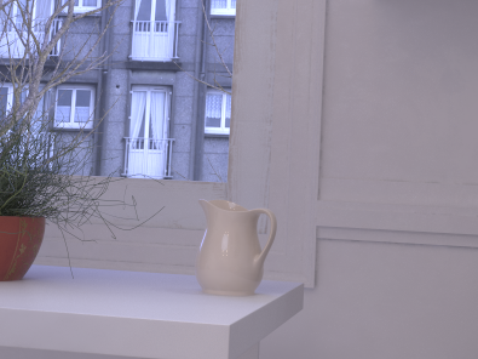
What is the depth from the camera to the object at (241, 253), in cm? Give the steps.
Edge pixels: (227, 200), (227, 295)
Real size across the line of sight ≈ 15.8 cm
Size in pixels = 295 - 200 = 95 px
Focal length ≈ 1070 px
Depth = focal length * real size / size in pixels = 1070 * 15.8 / 95 = 178.0 cm
